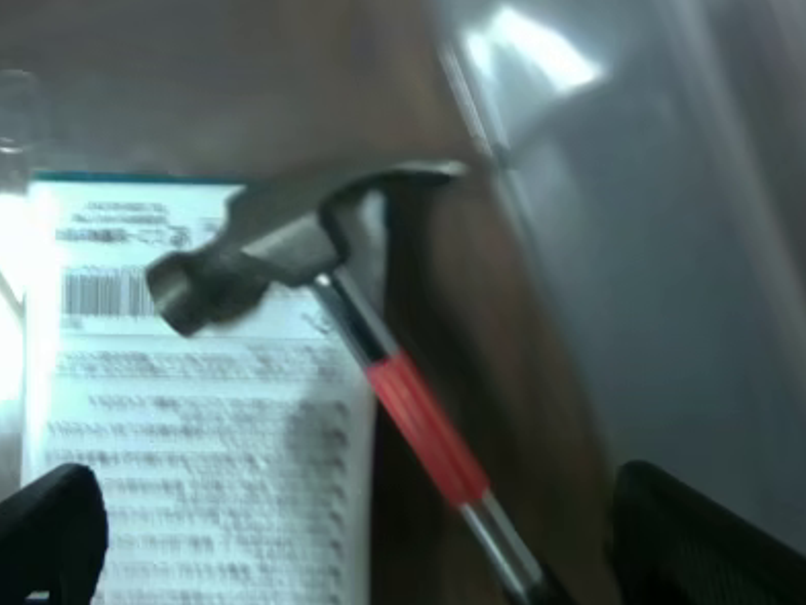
| Fingers up or down in cam image for the hammer located at (279, 245) | Up. |
| the hammer located at (279, 245) offset from gripper (L/R) | Left 0.013 m. |
| the hammer located at (279, 245) along-axis offset from the jaw tips | 0.049 m. |
| depth of the red handle located at (413, 407) | 0.129 m. |
| the red handle located at (413, 407) side-to-side offset relative to the gripper | Right 0.013 m. |
